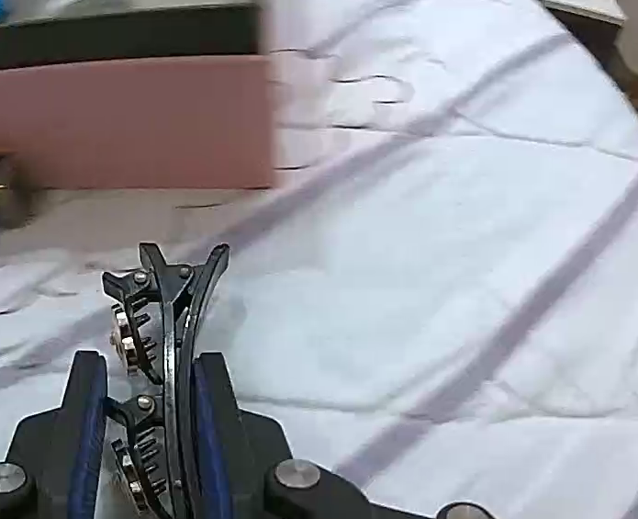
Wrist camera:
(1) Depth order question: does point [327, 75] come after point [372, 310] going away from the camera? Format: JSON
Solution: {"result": true}
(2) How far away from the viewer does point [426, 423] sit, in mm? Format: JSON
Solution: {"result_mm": 126}
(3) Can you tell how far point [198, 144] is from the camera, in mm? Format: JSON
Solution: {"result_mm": 150}
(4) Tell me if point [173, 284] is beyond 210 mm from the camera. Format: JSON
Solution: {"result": false}
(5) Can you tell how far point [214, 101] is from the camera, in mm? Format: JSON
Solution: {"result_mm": 139}
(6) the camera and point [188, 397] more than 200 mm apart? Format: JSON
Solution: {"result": false}
